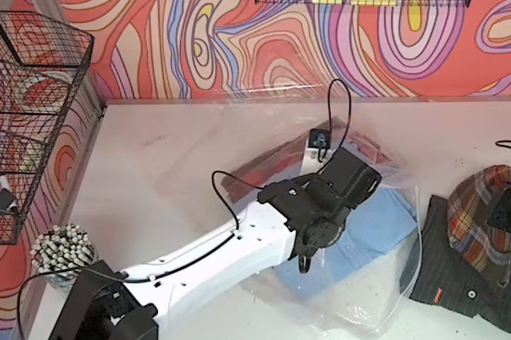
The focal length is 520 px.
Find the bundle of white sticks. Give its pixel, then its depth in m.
(59, 248), 0.774 m
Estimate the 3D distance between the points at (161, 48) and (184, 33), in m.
0.068
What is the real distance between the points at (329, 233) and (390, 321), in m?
0.346
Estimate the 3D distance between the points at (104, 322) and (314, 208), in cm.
24.0
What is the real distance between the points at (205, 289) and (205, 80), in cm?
80.7
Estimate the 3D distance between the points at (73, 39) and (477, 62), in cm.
83.7
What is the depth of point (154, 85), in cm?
123.3
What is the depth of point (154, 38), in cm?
113.6
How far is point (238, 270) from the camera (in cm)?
52.5
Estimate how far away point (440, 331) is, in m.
0.887
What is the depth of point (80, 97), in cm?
121.0
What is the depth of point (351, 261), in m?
0.941
